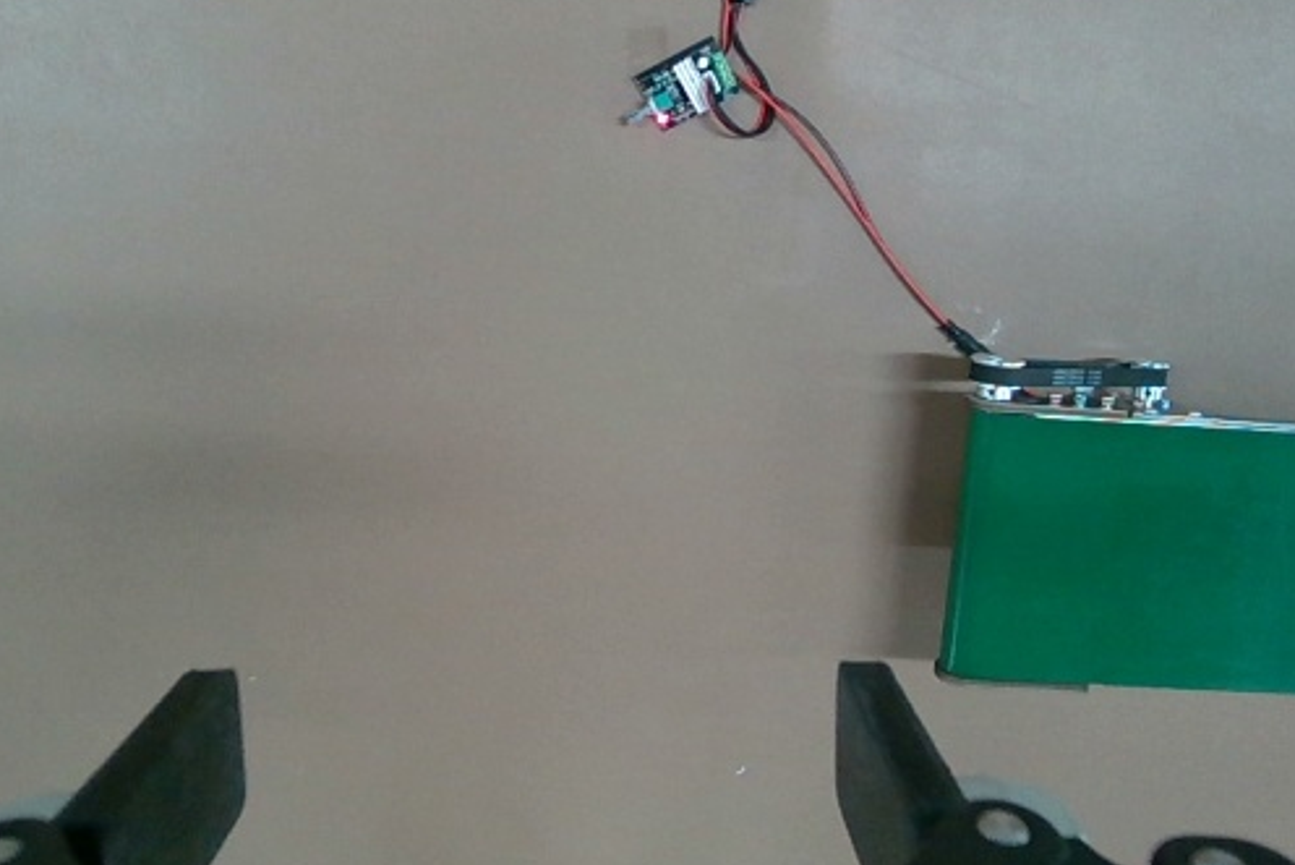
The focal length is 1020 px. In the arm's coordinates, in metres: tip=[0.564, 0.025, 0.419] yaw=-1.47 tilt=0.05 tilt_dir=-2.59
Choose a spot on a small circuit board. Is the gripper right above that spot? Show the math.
Small circuit board: at (695, 79)
Spot straight below the gripper: (575, 315)
Error right in the image ≈ 0.070 m
Error up in the image ≈ 0.132 m
Image right, in the arm's axes = (cos(yaw), sin(yaw)) = (cos(-1.47), sin(-1.47)) = (0.101, -0.995)
Image up, in the arm's axes = (-sin(yaw), cos(yaw)) = (0.995, 0.101)
Move = error right · image right + error up · image up = 0.070 · (0.101, -0.995) + 0.132 · (0.995, 0.101) = (0.138, -0.056) m
New position = tip + move = (0.564, 0.025) + (0.138, -0.056) = (0.702, -0.031) m
Distance to move = √(0.138² + (-0.056)²) = 0.149 m
Lined up (within 0.02 m)? 0.149 ≥ 0.02, so no
